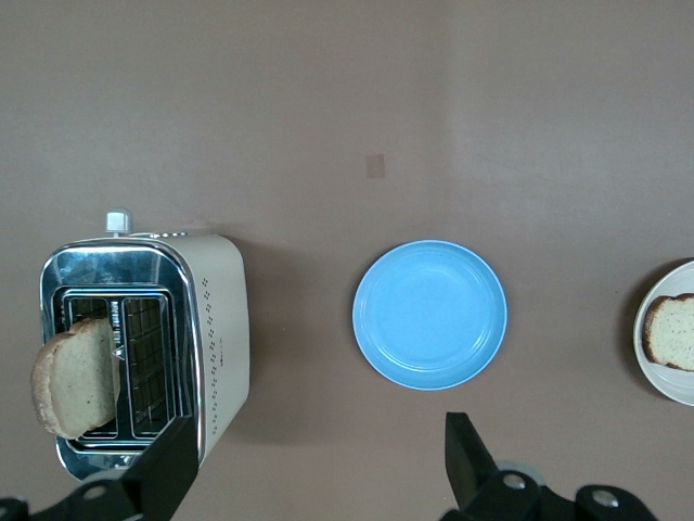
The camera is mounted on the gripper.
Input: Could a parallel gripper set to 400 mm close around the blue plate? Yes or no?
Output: Yes
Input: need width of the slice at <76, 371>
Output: 74 mm
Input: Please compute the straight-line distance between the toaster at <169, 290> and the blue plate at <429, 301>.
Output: 319 mm
